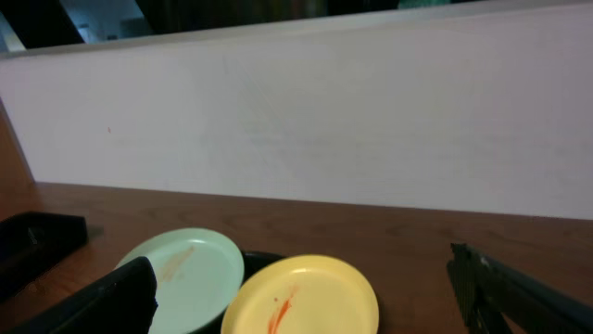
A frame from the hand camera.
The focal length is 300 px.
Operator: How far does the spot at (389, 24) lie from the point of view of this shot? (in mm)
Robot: 508 mm.
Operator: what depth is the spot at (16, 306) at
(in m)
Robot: 0.435 m.
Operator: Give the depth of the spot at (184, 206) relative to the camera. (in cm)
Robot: 69.9 cm.
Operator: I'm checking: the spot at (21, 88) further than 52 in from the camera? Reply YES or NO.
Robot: NO.
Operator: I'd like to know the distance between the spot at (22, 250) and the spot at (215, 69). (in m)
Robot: 0.509 m.
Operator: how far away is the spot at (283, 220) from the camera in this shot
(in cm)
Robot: 61.5 cm.
